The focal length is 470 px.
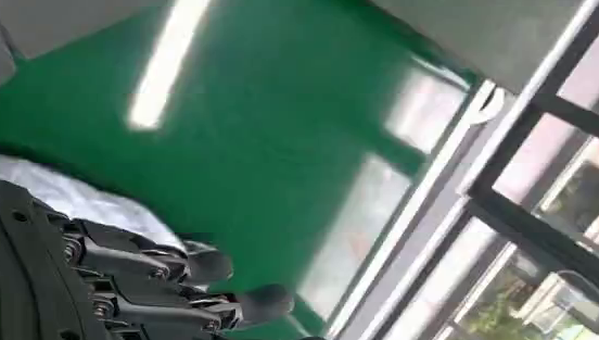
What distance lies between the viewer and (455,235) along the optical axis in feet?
7.867

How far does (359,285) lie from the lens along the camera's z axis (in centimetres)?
77.7

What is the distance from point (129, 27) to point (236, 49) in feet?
0.314

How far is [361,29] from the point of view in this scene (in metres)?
0.503

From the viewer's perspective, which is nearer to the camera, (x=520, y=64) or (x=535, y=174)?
(x=520, y=64)

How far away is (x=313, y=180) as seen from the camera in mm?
571

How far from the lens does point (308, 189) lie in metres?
0.576

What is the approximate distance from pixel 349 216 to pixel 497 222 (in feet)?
6.225

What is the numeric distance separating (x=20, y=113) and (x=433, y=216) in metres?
2.198

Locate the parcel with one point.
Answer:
[54,192]

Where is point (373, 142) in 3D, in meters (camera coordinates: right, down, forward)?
(0.093, -0.034, 0.612)

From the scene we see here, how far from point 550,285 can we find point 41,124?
7.889 feet

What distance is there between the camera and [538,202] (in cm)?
231.1

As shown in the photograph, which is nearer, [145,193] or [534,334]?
[145,193]

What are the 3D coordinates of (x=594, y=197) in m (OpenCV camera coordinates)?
(1.333, 0.127, 2.198)

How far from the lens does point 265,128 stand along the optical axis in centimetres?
48.4

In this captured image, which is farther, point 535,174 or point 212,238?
point 535,174

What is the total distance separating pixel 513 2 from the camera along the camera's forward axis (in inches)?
20.38
